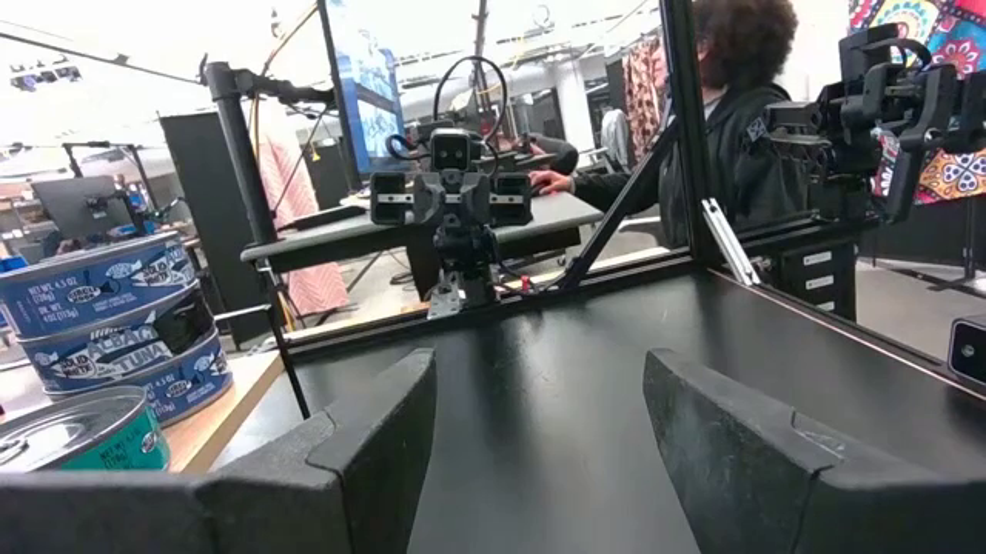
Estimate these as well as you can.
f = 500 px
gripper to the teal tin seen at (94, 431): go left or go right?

The teal tin seen at (94, 431)? left.

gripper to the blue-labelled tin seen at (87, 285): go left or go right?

The blue-labelled tin seen at (87, 285)? left.

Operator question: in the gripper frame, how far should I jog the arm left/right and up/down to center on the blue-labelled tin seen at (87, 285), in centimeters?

It's 20.7 centimeters left and 2.7 centimeters down.

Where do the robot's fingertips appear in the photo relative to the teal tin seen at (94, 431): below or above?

The robot's fingertips appear above the teal tin seen at (94, 431) in the photo.

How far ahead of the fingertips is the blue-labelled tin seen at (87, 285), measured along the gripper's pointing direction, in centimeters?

12.4 centimeters from the fingertips.

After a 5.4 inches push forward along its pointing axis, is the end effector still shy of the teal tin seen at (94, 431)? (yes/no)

no

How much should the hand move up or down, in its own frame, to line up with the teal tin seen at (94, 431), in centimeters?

Shift 7.2 centimeters down.

